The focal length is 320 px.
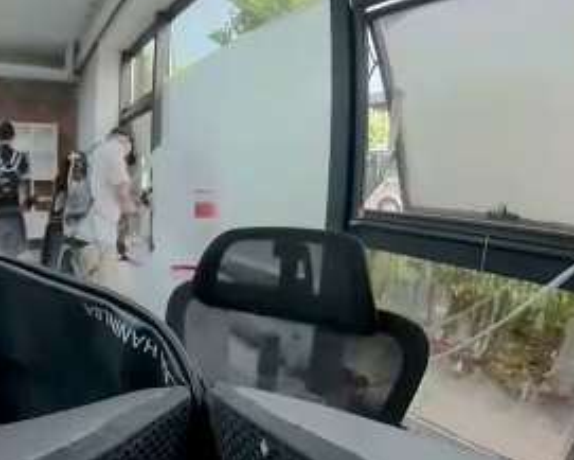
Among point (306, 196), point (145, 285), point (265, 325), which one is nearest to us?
point (265, 325)

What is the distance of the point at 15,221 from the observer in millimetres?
2137

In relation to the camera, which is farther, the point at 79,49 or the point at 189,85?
the point at 79,49

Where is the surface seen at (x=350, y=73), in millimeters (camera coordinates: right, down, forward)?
(232, -526, 1051)

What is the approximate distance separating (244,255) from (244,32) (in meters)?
1.44

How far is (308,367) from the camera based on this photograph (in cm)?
56.0

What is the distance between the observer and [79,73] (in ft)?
9.84

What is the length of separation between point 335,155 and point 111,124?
102.36 inches

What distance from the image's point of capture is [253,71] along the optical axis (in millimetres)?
1502

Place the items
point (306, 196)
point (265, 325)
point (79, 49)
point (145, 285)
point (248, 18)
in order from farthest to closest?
point (79, 49)
point (248, 18)
point (306, 196)
point (145, 285)
point (265, 325)

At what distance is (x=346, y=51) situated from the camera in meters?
1.04

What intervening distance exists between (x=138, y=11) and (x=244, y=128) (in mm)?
1566

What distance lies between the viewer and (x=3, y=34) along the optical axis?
218.5cm

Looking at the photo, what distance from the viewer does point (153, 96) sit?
2.21 metres

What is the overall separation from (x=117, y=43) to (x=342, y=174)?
2.78 meters

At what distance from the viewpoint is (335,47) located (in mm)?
1071

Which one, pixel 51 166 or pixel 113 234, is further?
pixel 51 166

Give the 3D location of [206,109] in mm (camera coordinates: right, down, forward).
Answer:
(-458, -732, 1800)

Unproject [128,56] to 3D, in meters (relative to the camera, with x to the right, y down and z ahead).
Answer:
(-1.504, -1.781, 2.681)

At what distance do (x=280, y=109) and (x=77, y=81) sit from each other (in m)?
3.20

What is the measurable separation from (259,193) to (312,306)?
3.358 feet

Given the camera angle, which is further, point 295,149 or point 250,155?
point 250,155

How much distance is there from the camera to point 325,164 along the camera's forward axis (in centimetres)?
124.9
